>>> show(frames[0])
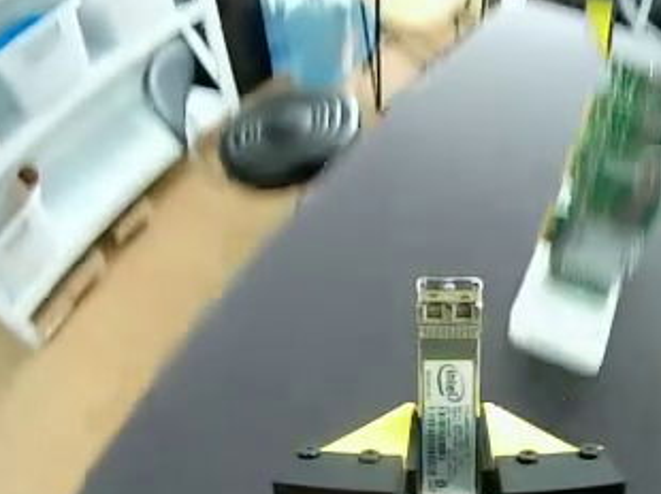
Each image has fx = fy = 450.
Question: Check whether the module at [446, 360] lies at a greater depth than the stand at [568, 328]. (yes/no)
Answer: No.

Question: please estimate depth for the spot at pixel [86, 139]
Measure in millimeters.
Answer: 1641

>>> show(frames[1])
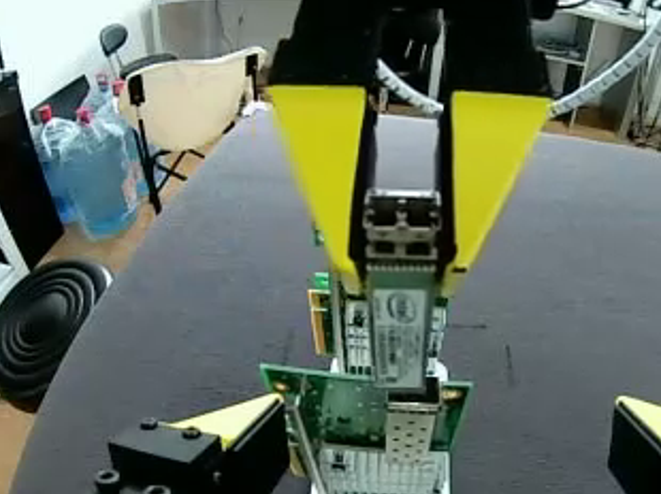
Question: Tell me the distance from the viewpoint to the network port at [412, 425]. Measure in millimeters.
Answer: 127

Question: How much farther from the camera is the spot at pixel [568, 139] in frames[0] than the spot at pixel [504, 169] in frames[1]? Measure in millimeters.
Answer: 336

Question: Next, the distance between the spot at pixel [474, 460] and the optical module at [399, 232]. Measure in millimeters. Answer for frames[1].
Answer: 207

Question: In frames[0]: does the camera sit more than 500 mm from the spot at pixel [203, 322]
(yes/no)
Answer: No.

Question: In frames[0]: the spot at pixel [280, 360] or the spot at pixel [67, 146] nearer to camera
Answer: spot at pixel [280, 360]

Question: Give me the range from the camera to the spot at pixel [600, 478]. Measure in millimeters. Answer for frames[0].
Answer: 64

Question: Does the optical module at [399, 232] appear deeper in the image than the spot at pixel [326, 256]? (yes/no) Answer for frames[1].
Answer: No.

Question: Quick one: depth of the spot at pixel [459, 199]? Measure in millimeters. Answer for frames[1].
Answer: 117

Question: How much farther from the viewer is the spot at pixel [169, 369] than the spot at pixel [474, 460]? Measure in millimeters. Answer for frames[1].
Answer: 68

